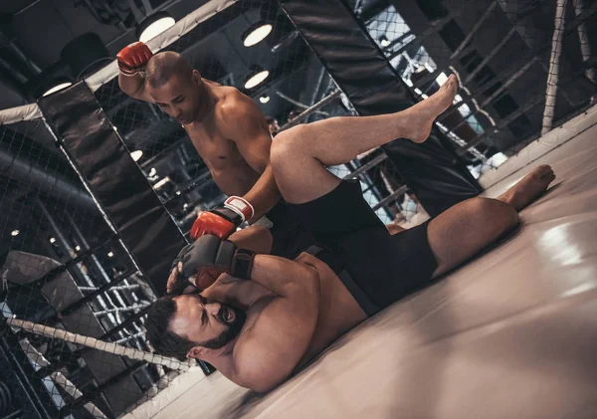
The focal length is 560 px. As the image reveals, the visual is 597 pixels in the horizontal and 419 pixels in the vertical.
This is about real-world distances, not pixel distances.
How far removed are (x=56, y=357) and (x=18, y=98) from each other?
8.88ft

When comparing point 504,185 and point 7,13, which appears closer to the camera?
point 504,185

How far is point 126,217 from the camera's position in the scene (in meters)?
2.96

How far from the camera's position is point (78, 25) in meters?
5.60

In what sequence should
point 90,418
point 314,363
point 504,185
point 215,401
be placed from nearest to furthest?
point 314,363 → point 215,401 → point 504,185 → point 90,418

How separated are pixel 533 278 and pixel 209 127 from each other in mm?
1486

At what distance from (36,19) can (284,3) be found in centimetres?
344

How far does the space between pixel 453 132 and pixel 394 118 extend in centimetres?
326

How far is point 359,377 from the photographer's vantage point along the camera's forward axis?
111cm

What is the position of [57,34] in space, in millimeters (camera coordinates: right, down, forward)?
(-2410, -1749, 5562)

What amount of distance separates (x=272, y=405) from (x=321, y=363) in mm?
177

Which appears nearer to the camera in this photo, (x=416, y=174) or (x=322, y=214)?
(x=322, y=214)

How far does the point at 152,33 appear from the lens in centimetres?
426

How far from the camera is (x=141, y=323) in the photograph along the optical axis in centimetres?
599

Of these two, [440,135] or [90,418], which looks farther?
[90,418]

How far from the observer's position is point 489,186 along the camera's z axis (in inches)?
116

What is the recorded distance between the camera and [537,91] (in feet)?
15.1

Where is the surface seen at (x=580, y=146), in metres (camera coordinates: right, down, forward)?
(1.15, -0.26, 2.27)

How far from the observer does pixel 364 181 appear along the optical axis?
5824mm

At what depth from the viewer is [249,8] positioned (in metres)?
3.47

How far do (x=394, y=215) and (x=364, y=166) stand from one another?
9.25ft

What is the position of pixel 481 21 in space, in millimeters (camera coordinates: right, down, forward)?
(1210, -1246, 3689)

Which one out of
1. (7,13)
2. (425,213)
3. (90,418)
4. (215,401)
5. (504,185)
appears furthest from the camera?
(7,13)
